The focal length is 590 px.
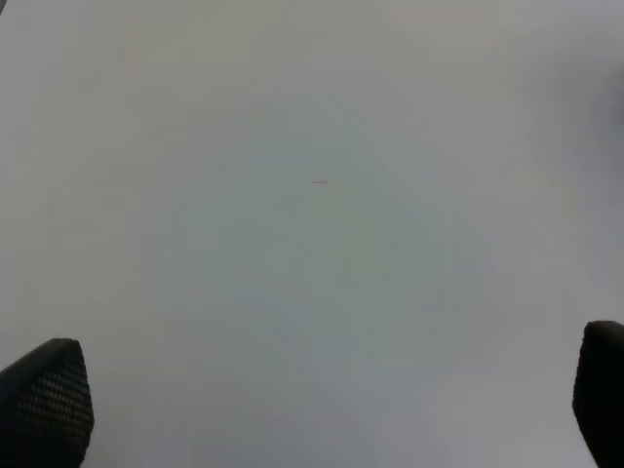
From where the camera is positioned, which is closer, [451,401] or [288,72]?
[451,401]

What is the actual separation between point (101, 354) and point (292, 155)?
0.660 ft

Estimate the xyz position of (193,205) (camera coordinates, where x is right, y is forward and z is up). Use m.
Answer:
(-0.089, 0.436, 0.022)

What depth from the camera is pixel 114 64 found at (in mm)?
510

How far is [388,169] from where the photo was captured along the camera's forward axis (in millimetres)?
464

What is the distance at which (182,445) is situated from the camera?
0.344 m

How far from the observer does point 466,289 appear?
16.07 inches

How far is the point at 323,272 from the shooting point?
410mm

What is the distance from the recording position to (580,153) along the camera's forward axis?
482mm

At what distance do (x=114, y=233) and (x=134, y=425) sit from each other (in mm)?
137

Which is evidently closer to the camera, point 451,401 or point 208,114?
point 451,401

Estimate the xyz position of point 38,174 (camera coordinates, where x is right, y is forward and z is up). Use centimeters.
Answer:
(-20.4, 44.3, 4.5)

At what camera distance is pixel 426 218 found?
439 mm

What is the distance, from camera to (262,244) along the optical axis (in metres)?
0.420

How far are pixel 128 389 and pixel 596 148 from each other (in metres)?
0.397

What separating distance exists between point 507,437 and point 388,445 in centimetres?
7.1

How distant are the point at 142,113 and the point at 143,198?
85 millimetres

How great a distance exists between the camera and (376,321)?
0.392 m

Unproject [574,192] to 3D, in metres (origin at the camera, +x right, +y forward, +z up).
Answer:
(0.199, 0.460, 0.033)

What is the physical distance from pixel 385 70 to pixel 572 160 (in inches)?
6.81

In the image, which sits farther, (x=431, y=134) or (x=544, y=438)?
(x=431, y=134)
